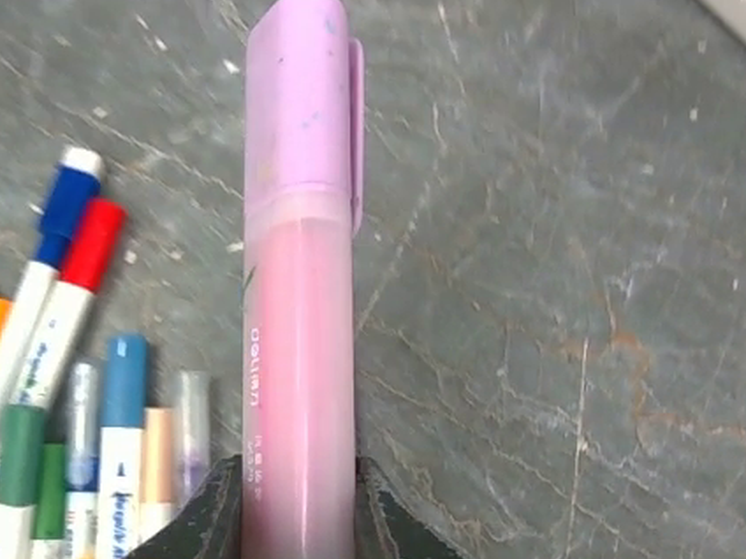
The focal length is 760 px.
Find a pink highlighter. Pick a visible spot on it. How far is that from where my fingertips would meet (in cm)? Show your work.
Where the fingertips would meet: pixel (299, 473), depth: about 15.0 cm
Pink highlighter: pixel (303, 64), depth: about 13.3 cm
Ahead = object depth - fingertip depth = 13.3 - 15.0 = -1.7 cm
Right of the fingertips: about 0.1 cm
Down from the fingertips: about -7.3 cm
Total distance = sqrt(ahead^2 + right^2 + down^2) = sqrt((-1.7)^2 + 0.1^2 + (-7.3)^2) = 7.5 cm
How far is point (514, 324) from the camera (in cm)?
25.9
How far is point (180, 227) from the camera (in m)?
0.260
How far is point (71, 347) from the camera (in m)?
0.247
